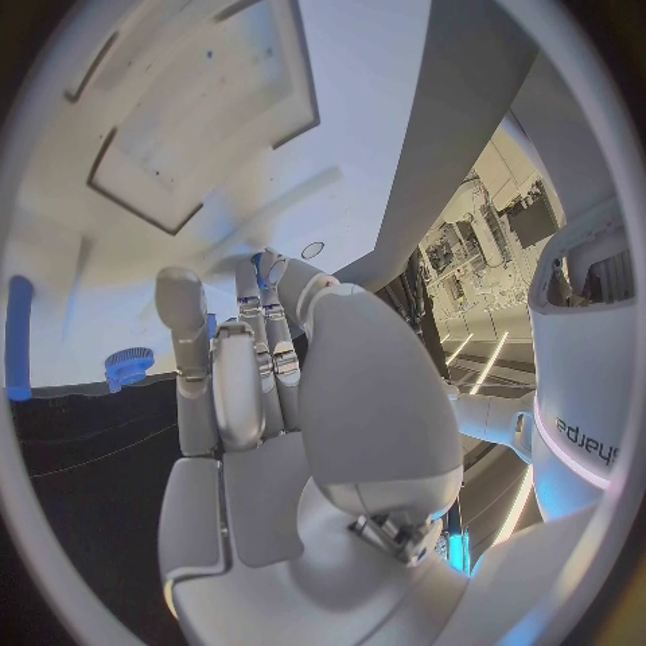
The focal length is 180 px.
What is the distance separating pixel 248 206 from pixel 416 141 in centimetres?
12.0

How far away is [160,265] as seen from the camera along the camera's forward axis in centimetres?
8.3

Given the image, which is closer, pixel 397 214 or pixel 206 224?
pixel 206 224

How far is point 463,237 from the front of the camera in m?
2.469

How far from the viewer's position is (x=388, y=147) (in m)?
0.092

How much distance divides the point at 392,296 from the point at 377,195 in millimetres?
584

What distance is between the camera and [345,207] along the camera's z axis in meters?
0.134

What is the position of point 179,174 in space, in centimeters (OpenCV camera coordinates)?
(-4.3, -3.8, 4.1)

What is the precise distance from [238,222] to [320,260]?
11.4 cm

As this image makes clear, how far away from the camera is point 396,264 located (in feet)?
1.414

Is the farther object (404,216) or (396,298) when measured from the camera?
(396,298)

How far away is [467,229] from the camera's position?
2377 mm

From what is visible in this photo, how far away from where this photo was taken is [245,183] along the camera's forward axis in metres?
0.073

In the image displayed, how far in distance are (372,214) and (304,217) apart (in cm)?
8.0

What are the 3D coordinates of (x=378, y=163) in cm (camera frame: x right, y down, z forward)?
(4.3, -8.7, 10.2)

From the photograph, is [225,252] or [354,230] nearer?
[225,252]

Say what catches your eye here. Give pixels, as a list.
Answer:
- board (203, 121)

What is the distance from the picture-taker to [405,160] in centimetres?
10.9
